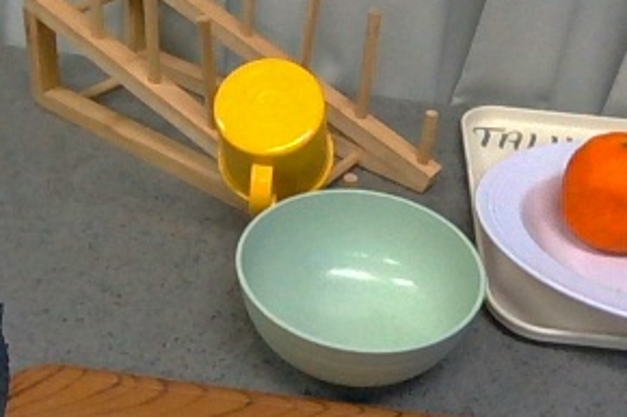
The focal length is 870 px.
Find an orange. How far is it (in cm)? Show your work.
Position in the image: (619, 189)
Endpoints: (619, 132), (619, 253)
Apparent size = 253 - 132 = 121 px
Physical size ≈ 8.0 cm
Distance from the camera = focal length * physical size / apparent size = 870 * 8.0 / 121 = 57.5 cm
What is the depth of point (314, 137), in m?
0.52
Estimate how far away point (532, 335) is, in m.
0.51
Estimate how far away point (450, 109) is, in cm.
75.6
